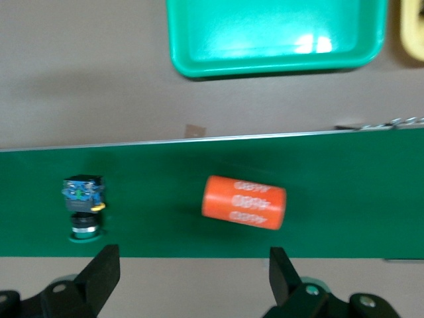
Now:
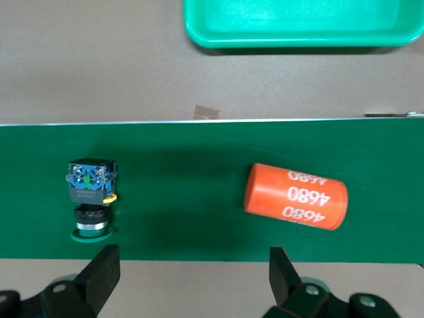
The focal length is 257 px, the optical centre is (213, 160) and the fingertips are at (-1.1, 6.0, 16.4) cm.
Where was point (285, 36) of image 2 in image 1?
[258, 63]
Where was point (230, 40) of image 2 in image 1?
[210, 69]
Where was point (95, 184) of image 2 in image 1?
[84, 196]
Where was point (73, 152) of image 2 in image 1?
[68, 170]
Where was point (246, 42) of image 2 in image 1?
[223, 71]
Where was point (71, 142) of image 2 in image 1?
[67, 162]
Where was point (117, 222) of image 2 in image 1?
[107, 225]
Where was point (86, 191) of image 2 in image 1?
[78, 201]
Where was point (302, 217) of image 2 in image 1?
[248, 219]
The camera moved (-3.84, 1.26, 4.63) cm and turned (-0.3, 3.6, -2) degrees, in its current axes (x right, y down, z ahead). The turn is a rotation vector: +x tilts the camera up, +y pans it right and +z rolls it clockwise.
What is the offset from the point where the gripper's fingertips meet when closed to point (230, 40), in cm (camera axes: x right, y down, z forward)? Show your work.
In image 1: (210, 69)
Lens distortion: small
Without the rotation = (210, 69) rotated by (0.3, -3.6, 2) degrees = (197, 67)
Parallax in x = 197 - 230 = -33 px
Pixels from centre = 197 - 213 = -16 px
Depth = (focal length * move right - pixels from centre * move ahead) / parallax = (257 * (-3.84) - (-16) * 4.63) / (-33) = (-986.88 - (-74.08)) / (-33) = -912.8 / (-33) = 27.7 cm
Right of the camera = (x - centre x) * depth / focal length = (230 - 213) * 27.7 / 257 = 1.8 cm
Down from the camera = (y - centre y) * depth / focal length = (40 - 160) * 27.7 / 257 = -12.9 cm
Offset = (right, down, depth) - fingertips = (1.8, -12.9, 27.7) - (-1.1, 6.0, 16.4) = (2.9, -18.9, 11.3) cm
Would the fingertips close on that exact spot? no
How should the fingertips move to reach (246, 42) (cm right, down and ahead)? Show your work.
In image 1: (223, 71)
Lens distortion: small
Without the rotation = (223, 71) rotated by (0.3, -3.6, 2) degrees = (210, 70)
Parallax in x = 210 - 246 = -36 px
Pixels from centre = 210 - 213 = -3 px
Depth = (focal length * move right - pixels from centre * move ahead) / parallax = (257 * (-3.84) - (-3) * 4.63) / (-36) = (-986.88 - (-13.89)) / (-36) = -972.99 / (-36) = 27.0 cm
Right of the camera = (x - centre x) * depth / focal length = (246 - 213) * 27.0 / 257 = 3.5 cm
Down from the camera = (y - centre y) * depth / focal length = (42 - 160) * 27.0 / 257 = -12.4 cm
Offset = (right, down, depth) - fingertips = (3.5, -12.4, 27.0) - (-1.1, 6.0, 16.4) = (4.6, -18.4, 10.6) cm
Would the fingertips close on that exact spot? no
